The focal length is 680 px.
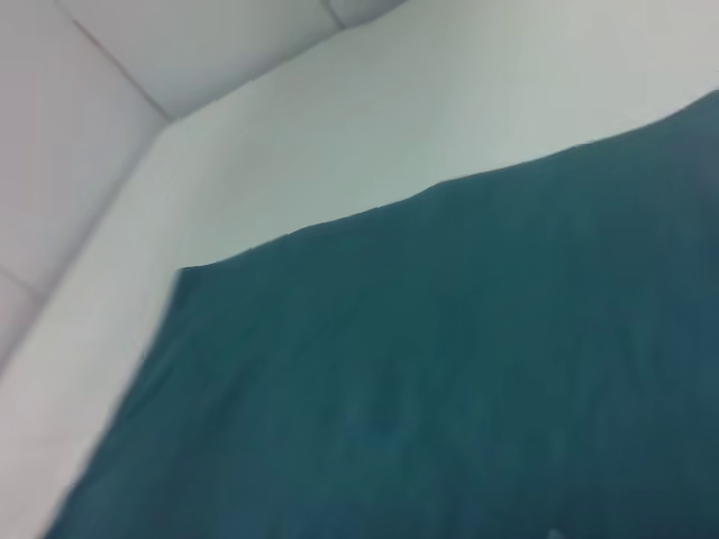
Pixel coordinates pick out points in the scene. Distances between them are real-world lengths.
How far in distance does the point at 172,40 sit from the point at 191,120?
4.93 inches

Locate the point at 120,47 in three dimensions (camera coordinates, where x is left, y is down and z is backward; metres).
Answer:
(0.395, -0.361, -1.105)

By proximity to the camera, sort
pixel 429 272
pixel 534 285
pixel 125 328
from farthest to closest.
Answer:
pixel 125 328 > pixel 429 272 > pixel 534 285

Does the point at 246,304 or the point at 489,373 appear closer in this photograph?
the point at 489,373

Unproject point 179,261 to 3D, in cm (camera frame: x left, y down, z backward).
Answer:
(21.3, -1.2, -77.6)

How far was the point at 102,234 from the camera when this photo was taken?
994mm

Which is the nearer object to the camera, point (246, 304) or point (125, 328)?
point (246, 304)

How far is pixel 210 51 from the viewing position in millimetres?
1083

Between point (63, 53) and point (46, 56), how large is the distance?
0.031 meters

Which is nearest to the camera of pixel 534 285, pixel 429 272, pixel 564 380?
pixel 564 380

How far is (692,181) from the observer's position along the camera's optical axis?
41.0cm

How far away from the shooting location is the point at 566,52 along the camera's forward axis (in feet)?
1.943

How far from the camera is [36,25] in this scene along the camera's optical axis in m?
1.034

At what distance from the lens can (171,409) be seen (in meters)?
0.572

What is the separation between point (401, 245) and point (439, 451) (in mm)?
198

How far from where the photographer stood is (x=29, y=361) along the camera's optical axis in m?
0.829

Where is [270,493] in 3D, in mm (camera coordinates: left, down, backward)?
(62, 142, -438)

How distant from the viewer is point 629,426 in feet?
1.082

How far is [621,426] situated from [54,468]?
508mm

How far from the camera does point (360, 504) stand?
15.37 inches

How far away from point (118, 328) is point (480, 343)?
18.43 inches

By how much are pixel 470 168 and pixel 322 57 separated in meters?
0.483
